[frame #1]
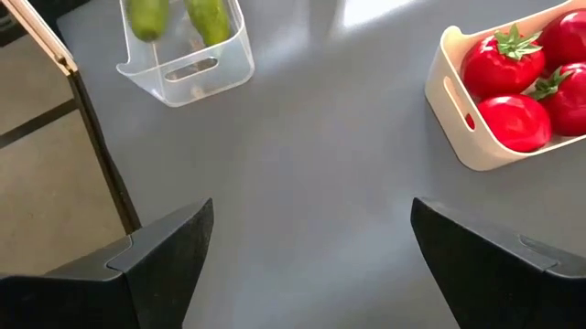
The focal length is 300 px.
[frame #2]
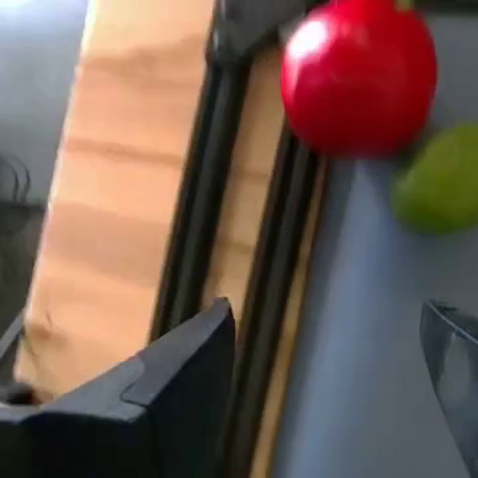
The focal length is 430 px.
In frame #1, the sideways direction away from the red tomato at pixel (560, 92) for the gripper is left.
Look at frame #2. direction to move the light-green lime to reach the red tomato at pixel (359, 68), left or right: left
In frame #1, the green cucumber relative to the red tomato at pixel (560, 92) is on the left.
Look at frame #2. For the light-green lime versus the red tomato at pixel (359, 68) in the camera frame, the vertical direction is down.
